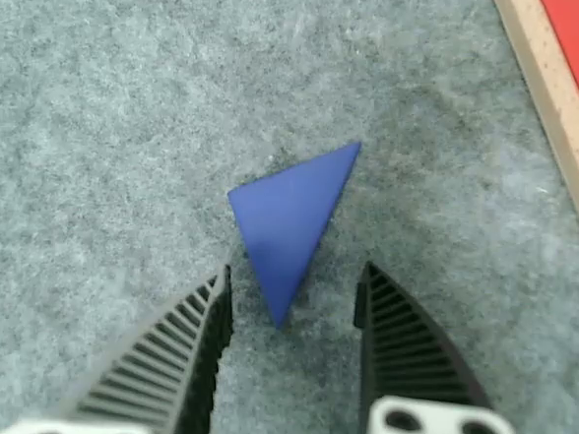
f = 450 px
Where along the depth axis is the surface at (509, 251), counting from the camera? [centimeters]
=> 13.5 cm
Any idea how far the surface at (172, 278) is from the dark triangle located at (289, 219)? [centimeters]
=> 3.9 cm
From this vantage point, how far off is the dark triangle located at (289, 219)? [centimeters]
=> 12.6 cm
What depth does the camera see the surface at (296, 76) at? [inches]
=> 5.4 in
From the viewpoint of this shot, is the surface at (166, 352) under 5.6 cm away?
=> no
